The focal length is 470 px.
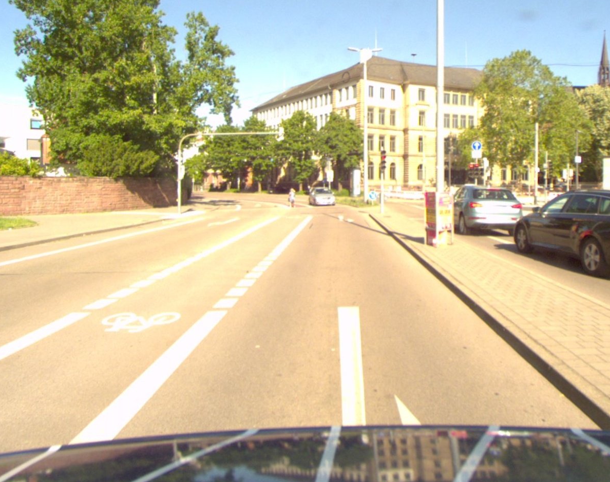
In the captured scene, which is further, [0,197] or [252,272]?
[0,197]

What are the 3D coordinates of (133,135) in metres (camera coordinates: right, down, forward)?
(-11.67, -7.35, 32.44)

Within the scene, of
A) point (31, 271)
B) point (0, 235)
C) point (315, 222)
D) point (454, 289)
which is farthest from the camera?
point (315, 222)

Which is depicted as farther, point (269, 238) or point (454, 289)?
point (269, 238)

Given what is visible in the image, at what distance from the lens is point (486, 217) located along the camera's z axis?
1345cm

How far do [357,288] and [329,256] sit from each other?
3.67m

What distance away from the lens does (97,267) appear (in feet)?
35.8

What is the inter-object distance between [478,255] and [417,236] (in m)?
3.97

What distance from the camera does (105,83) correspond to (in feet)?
102

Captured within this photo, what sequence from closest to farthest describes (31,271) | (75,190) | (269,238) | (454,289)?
1. (454,289)
2. (31,271)
3. (269,238)
4. (75,190)

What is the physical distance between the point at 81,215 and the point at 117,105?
9.04 metres

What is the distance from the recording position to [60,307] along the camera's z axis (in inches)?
289

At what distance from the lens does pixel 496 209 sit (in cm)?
1350

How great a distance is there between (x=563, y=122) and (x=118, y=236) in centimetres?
5920

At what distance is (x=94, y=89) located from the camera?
103 ft

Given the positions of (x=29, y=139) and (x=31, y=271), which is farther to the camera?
(x=29, y=139)

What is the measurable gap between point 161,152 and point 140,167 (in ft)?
18.0

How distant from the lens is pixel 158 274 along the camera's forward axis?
9.84 meters

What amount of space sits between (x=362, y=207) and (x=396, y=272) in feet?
84.8

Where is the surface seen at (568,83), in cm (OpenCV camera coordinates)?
(3596, -2125, 5911)

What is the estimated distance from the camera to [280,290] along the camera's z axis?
7.99 metres

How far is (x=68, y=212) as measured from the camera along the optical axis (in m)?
29.0

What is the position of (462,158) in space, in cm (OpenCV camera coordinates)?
(2474, -1286, 6994)
